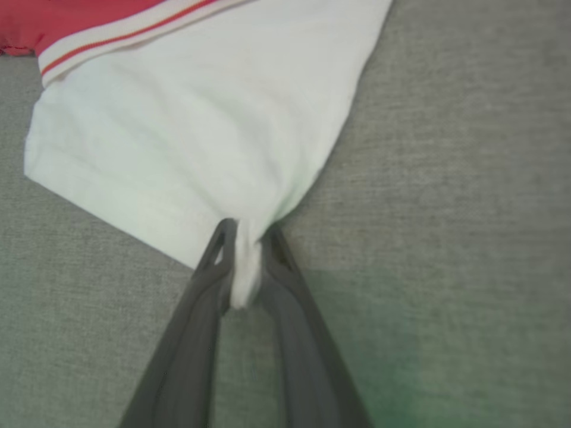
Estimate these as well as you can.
Could you estimate how far the spot at pixel (85, 80) is from the camera? Tell me briefly.
Answer:
Close to 11.1 cm.
If I'm looking through this camera, how far away is the spot at pixel (377, 65)? Tell me briefly.
Answer:
It's about 9.2 cm away.
the depth at the spot at pixel (444, 189)? Tell me briefly.
Answer:
Around 8.3 cm.
Which object has the greater depth, the spot at pixel (27, 35) or the spot at pixel (144, 298)? Tell me briefly.
Answer:
My answer is the spot at pixel (27, 35).
What distance is there between the spot at pixel (377, 65) and the spot at pixel (444, 189)? Tell me briefly.
Answer:
Close to 4.3 cm.
How far from the spot at pixel (545, 158) is the spot at pixel (27, 35)? Tell me briefly.
Answer:
roughly 21.1 cm
Estimate the camera's range to the spot at pixel (478, 186). Tell me briefly.
Answer:
Roughly 8.2 cm.
